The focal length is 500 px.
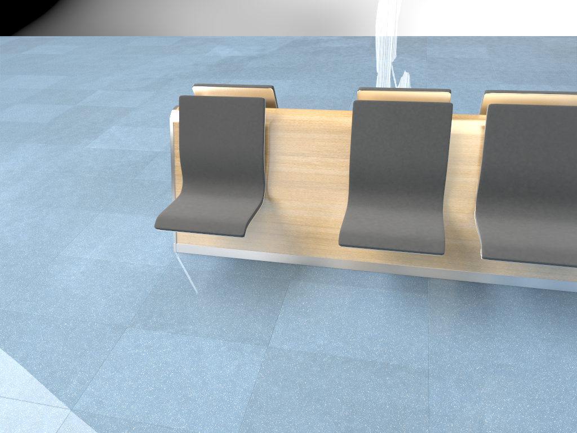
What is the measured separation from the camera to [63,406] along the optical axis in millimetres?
2148

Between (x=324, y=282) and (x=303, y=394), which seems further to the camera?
(x=324, y=282)

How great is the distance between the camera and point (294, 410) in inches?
81.7

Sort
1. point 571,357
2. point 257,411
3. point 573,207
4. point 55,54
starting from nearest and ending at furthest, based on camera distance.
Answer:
1. point 257,411
2. point 571,357
3. point 573,207
4. point 55,54

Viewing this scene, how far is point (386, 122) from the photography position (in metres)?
2.54

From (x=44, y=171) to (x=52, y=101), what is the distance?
1.83 m

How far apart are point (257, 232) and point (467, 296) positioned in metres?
1.19

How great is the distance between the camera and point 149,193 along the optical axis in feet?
12.1

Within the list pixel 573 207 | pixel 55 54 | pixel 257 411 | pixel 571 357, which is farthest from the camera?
pixel 55 54

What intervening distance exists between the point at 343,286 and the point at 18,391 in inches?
63.9

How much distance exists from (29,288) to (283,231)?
1.47 metres

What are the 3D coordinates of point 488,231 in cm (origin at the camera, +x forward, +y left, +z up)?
(238, -95, -7)

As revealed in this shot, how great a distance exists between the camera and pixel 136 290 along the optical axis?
109 inches

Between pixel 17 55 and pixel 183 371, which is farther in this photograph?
pixel 17 55

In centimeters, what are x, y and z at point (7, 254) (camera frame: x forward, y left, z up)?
(312, 176, -24)

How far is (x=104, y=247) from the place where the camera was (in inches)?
123

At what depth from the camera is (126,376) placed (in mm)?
2265

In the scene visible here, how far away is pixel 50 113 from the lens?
17.2 ft

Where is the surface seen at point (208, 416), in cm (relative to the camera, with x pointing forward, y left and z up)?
(207, 33, -83)

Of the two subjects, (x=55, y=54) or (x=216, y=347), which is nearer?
(x=216, y=347)

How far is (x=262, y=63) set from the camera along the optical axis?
6376 millimetres

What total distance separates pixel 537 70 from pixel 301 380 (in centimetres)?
493

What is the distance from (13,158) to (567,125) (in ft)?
13.8
